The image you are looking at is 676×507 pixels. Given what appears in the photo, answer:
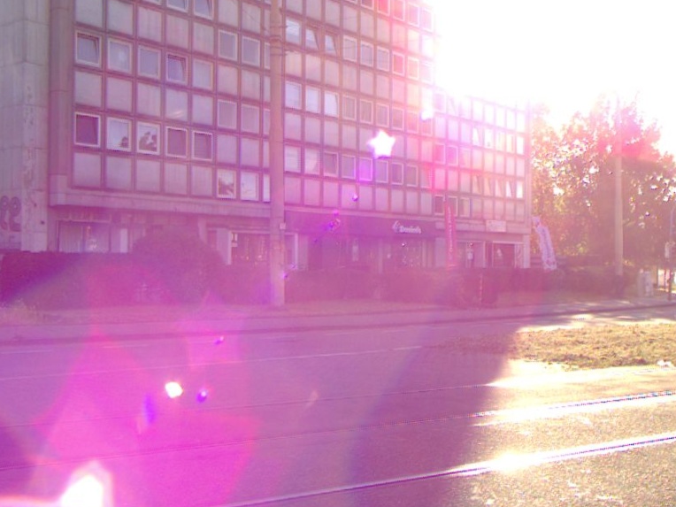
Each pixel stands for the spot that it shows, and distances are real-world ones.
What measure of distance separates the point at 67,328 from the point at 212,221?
19858 millimetres

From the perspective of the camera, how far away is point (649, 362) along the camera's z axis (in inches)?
493

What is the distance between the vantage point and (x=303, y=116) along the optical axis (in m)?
42.3

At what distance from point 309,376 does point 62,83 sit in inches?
933

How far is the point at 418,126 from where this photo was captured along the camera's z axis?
5008cm

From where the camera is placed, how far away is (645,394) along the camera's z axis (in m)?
9.34

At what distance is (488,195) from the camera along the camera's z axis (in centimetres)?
5671

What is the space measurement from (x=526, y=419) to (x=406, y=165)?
1691 inches

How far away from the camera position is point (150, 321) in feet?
64.1

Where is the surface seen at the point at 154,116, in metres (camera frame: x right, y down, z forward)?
(-7.47, -5.32, 34.97)

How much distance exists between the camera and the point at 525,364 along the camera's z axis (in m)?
12.7

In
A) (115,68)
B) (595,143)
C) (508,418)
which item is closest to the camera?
(508,418)

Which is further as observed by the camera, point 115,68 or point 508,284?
point 508,284

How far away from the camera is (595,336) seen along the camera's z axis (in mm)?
15986

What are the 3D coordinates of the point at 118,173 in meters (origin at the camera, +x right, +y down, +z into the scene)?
(-8.58, -2.98, 33.65)

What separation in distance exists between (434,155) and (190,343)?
41551 millimetres

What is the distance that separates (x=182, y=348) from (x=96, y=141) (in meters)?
19.7

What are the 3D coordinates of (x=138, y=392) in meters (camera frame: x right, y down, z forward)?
(-2.17, 1.45, 9.40)

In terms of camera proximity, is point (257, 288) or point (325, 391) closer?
point (325, 391)

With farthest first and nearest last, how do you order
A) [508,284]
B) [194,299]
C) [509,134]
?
[509,134] → [508,284] → [194,299]

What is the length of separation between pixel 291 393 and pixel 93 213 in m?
26.5

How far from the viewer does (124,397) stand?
356 inches

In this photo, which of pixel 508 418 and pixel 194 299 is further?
pixel 194 299
